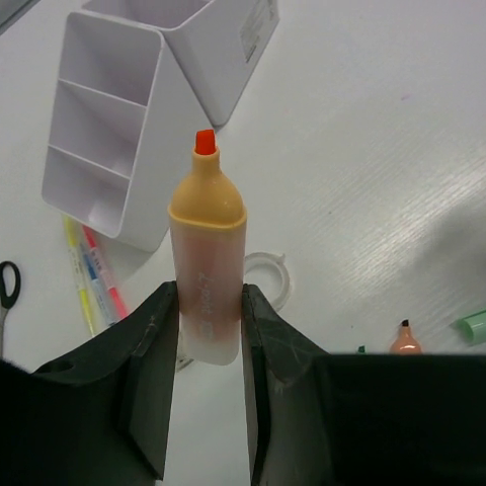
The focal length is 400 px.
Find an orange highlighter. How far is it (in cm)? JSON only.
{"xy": [207, 210], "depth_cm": 11.0}
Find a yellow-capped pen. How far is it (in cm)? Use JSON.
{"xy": [70, 228], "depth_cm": 41.3}
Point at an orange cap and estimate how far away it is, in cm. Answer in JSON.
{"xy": [205, 142], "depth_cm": 10.0}
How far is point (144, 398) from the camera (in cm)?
8.4
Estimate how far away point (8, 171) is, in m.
0.457
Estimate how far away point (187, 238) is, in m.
0.118
